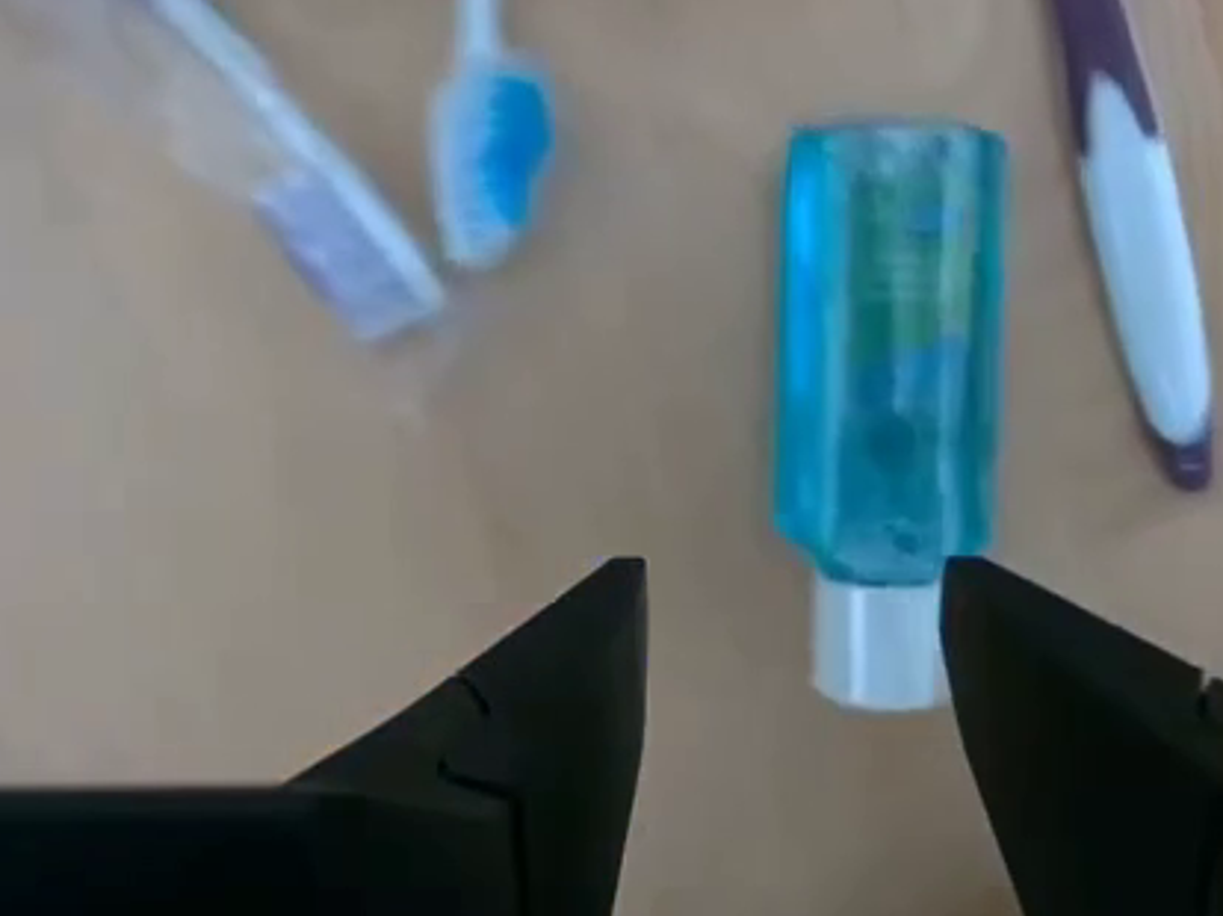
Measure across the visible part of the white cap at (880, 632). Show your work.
Actual size ≈ 1.9 cm
Edge pixels: (880, 589), (880, 710)
Size in the image = 710 - 589 = 121 px
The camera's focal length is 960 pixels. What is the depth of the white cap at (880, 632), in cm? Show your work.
Distance = focal length * actual size / size in the image = 960 * 1.9 / 121 = 15.1 cm
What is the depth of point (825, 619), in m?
0.15
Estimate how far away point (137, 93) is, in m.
0.15
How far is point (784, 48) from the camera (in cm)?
15.8
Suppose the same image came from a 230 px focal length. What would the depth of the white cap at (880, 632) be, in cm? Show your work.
Distance = focal length * actual size / size in the image = 230 * 1.9 / 121 = 3.6 cm
